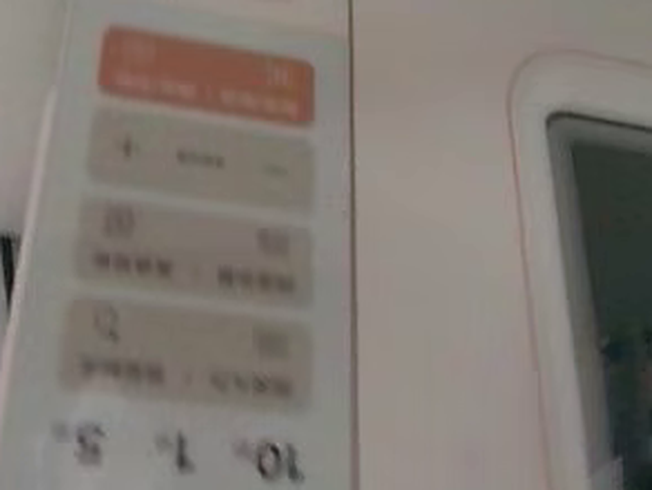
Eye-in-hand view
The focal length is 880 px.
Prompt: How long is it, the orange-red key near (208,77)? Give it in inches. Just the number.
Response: 2.3

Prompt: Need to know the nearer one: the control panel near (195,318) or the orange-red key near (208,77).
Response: control panel

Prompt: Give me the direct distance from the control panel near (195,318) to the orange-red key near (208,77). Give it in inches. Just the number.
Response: 2.8

